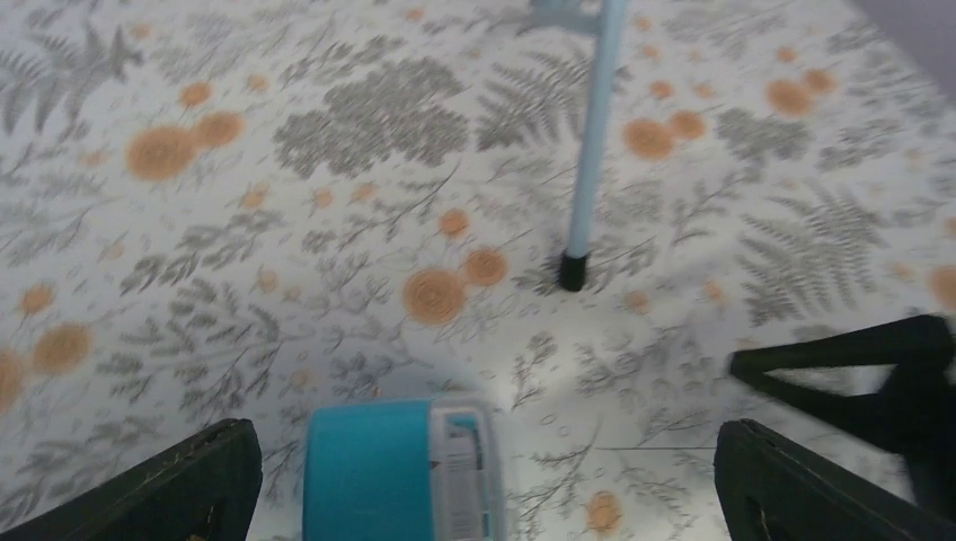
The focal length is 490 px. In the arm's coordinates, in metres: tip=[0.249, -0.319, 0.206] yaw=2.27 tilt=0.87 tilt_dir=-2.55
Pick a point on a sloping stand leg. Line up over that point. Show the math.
Sloping stand leg: at (901, 417)
Spot straight below the gripper: (448, 475)
Offset right in the image ≈ 0.183 m
Offset up in the image ≈ 0.017 m
Image right, in the arm's axes = (cos(yaw), sin(yaw)) = (cos(2.27), sin(2.27)) = (-0.644, 0.765)
Image up, in the arm's axes = (-sin(yaw), cos(yaw)) = (-0.765, -0.644)
Move = offset right × image right + offset up × image up = 0.183 × (-0.644, 0.765) + 0.017 × (-0.765, -0.644) = (-0.131, 0.129) m
New position = tip + move = (0.249, -0.319) + (-0.131, 0.129) = (0.118, -0.190) m
Length of the move = √((-0.131)² + 0.129²) = 0.184 m
Lined up before moving (within 0.02 m)? 0.184 ≥ 0.02, so no
